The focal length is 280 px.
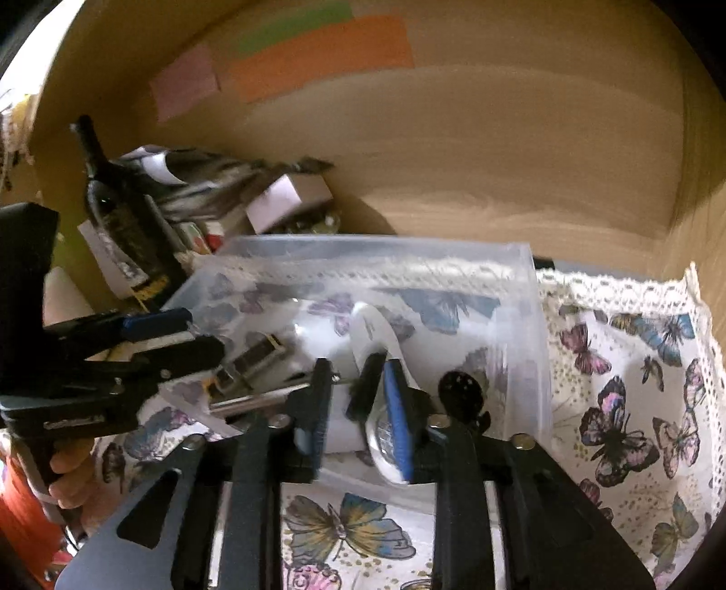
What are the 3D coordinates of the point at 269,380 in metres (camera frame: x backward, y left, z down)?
(-0.210, 0.068, 0.062)

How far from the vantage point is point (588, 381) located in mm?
147

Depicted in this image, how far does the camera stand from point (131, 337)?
0.493 ft

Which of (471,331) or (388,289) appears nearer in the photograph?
(471,331)

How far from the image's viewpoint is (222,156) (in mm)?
310

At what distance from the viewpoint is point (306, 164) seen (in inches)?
10.55

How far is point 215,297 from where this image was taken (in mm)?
255

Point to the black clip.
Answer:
(365, 386)

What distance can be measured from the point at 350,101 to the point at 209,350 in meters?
0.263

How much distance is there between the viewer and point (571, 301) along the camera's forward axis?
201mm

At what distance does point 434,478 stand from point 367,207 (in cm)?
30.1

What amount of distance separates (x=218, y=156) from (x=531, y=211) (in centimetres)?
38.9

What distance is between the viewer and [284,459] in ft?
0.219

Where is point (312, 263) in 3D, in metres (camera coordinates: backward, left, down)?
(-0.265, 0.042, -0.037)

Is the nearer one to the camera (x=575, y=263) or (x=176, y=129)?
(x=575, y=263)

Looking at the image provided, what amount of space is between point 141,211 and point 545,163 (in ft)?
1.408

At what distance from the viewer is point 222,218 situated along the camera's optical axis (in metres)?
0.267

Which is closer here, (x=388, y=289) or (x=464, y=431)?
(x=464, y=431)
